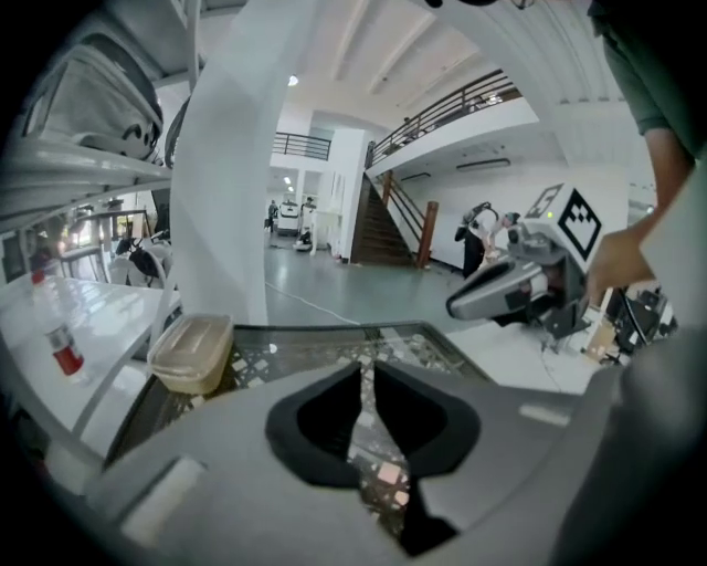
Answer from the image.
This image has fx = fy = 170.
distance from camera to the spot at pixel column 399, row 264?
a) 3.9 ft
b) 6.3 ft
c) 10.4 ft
c
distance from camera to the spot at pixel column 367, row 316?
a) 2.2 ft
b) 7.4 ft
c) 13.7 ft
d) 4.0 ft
d
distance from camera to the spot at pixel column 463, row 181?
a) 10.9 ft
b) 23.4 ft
a
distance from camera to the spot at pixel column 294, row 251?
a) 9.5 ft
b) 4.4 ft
a
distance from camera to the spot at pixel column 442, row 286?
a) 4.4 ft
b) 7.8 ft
b
